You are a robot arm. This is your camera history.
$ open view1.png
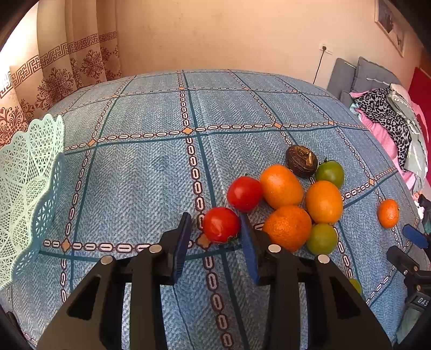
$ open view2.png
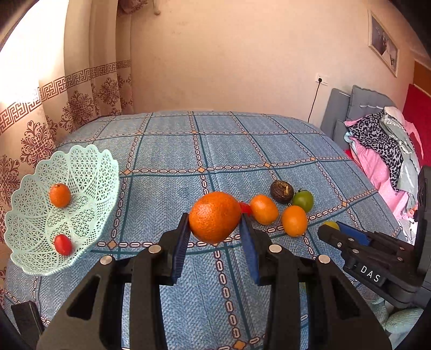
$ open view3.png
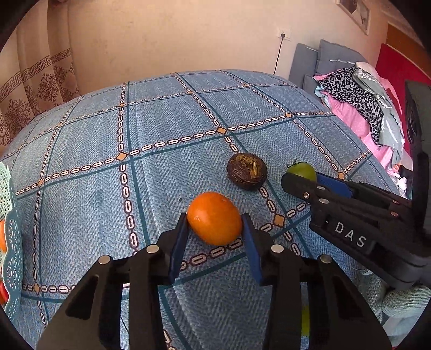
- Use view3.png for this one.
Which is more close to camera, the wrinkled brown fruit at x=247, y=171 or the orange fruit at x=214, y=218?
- Pretty sure it's the orange fruit.
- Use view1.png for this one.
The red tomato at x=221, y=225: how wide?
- 26 millimeters, roughly.
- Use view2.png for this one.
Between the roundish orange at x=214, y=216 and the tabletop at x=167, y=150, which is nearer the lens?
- Going with the roundish orange.
